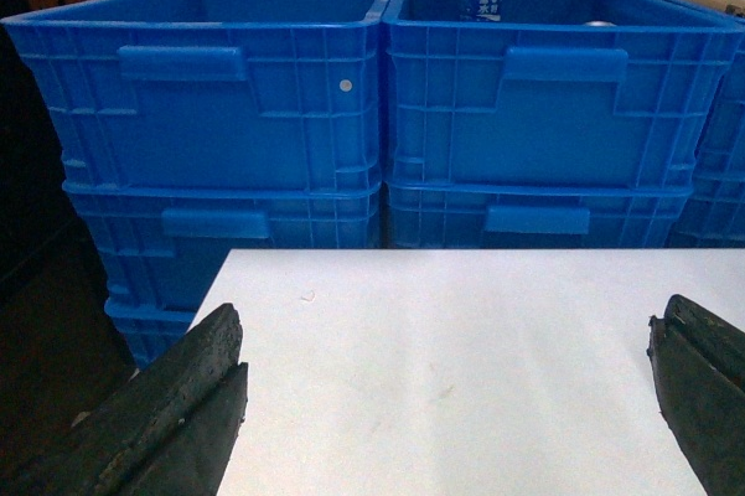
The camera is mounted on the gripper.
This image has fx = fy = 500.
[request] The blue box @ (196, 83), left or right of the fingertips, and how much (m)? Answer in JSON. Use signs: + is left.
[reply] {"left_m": 0.184}
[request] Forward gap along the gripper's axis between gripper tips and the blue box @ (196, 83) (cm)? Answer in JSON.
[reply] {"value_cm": 34.8}
